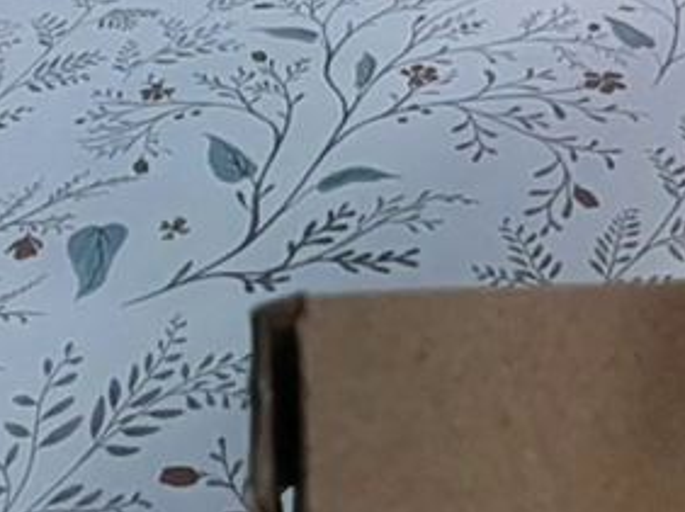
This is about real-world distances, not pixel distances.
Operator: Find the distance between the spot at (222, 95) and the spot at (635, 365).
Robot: 0.27 m
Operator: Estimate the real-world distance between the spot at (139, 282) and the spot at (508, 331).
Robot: 0.19 m
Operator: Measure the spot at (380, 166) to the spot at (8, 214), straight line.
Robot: 0.13 m
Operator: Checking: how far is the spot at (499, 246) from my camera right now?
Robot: 0.25 m
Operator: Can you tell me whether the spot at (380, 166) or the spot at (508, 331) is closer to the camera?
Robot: the spot at (508, 331)
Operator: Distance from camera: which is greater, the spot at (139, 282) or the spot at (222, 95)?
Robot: the spot at (222, 95)
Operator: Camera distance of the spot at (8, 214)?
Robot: 0.27 m
